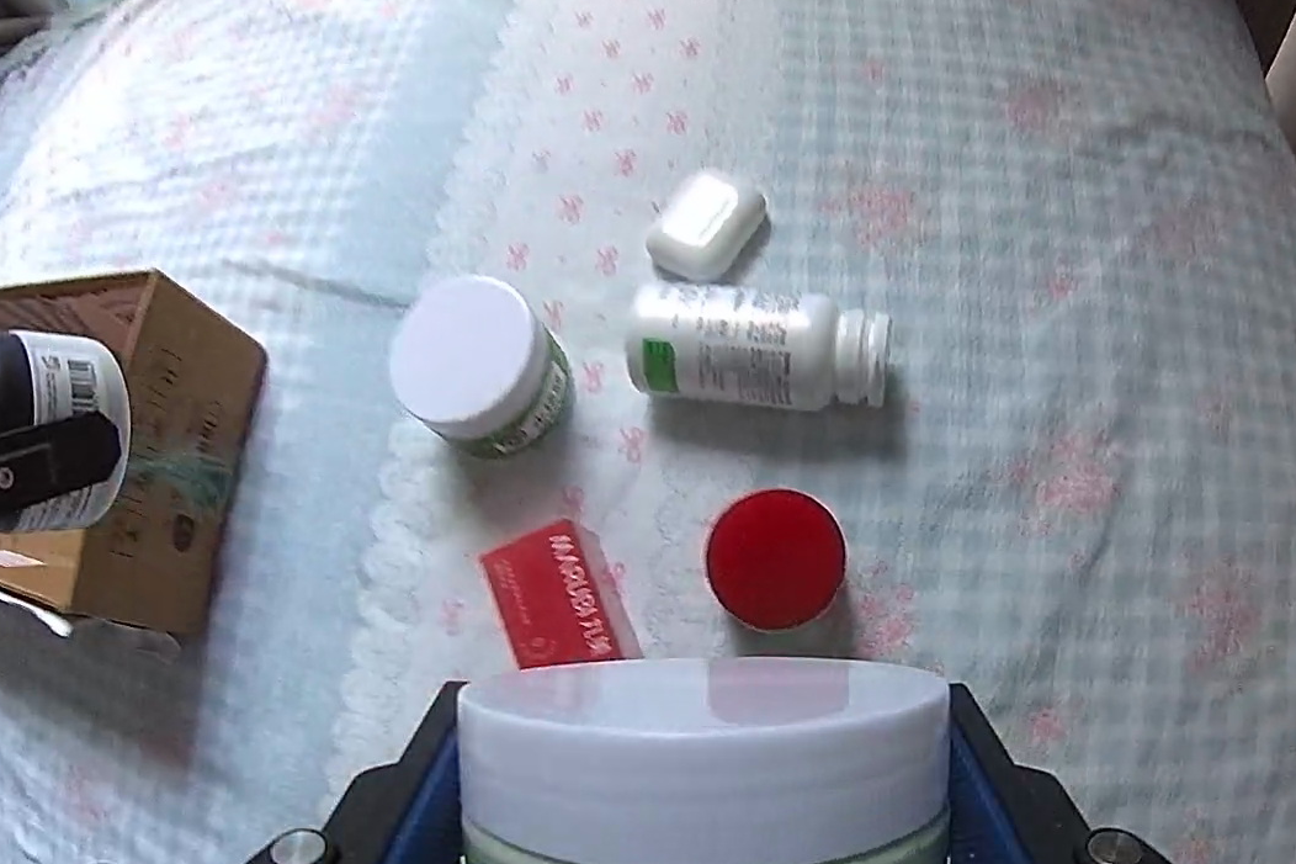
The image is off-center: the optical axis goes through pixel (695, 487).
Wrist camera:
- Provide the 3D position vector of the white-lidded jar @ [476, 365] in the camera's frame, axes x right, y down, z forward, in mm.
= (-92, -57, 297)
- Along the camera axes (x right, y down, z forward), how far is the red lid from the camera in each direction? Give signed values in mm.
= (28, 20, 276)
